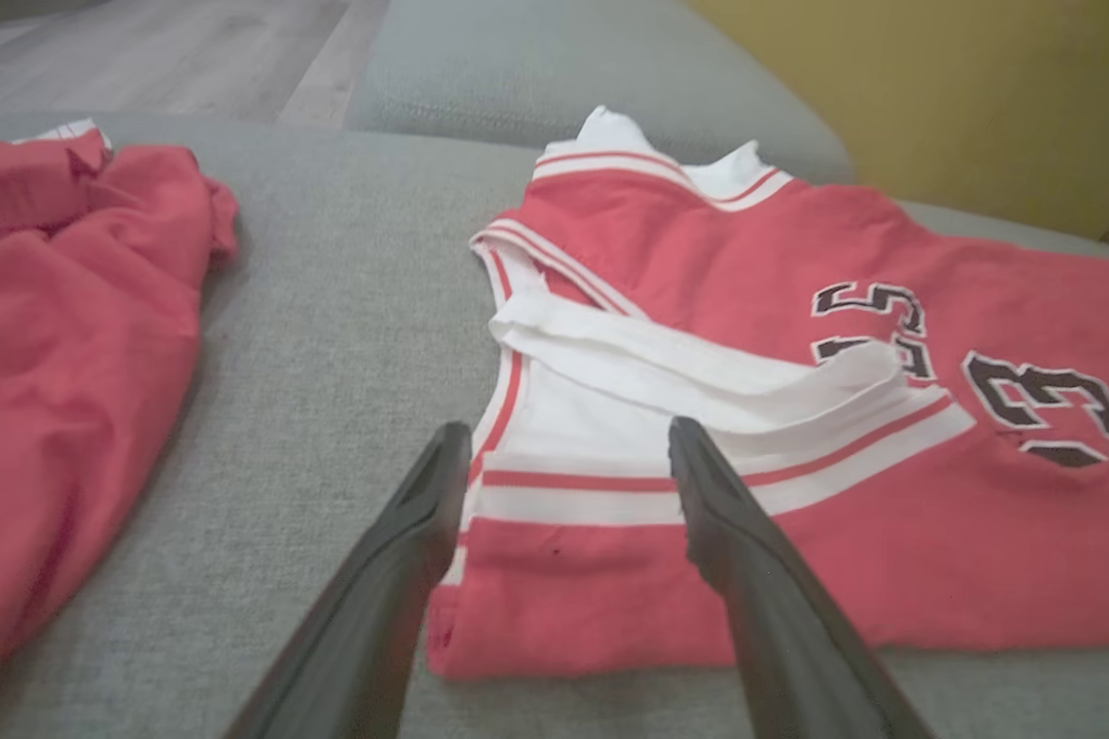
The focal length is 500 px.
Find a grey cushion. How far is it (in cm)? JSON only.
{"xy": [491, 70], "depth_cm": 47.4}
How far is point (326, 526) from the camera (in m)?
0.13
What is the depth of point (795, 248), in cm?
25.7
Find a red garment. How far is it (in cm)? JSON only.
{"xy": [71, 237], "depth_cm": 14.7}
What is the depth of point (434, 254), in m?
0.21
